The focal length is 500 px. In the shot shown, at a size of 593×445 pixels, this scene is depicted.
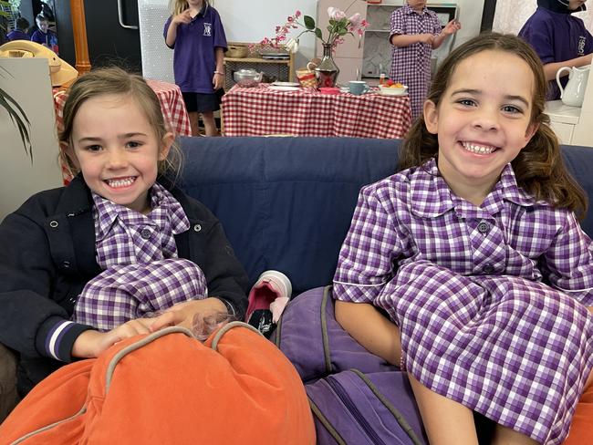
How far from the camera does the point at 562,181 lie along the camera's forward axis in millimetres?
1150

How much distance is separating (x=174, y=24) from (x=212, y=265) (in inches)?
112

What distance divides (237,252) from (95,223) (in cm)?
42

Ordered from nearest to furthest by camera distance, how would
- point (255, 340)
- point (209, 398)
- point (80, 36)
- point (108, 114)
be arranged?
point (209, 398) → point (255, 340) → point (108, 114) → point (80, 36)

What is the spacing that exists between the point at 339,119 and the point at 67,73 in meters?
1.34

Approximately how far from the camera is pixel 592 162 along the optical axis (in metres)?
1.38

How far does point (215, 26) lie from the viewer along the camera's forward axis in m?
3.62

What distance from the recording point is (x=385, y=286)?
1.09m

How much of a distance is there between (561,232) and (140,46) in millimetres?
5226

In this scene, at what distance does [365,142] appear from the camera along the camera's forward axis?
4.76 ft

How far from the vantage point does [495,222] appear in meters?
1.10

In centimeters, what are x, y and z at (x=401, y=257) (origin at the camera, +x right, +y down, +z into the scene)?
(25, 8, 118)

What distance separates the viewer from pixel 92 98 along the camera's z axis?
3.43 feet

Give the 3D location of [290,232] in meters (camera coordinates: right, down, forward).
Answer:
(-0.02, 0.03, 1.38)

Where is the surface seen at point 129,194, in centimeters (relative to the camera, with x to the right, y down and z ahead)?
(-36, -6, 107)

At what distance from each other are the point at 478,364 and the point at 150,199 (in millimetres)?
790

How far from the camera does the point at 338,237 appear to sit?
4.48ft

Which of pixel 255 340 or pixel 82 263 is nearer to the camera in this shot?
pixel 255 340

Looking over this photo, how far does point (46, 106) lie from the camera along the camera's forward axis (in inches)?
62.2

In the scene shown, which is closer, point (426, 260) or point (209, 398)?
point (209, 398)

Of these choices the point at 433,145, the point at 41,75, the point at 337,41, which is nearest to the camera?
the point at 433,145

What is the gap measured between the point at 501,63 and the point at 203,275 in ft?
2.58

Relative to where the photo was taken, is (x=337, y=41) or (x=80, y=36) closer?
(x=337, y=41)
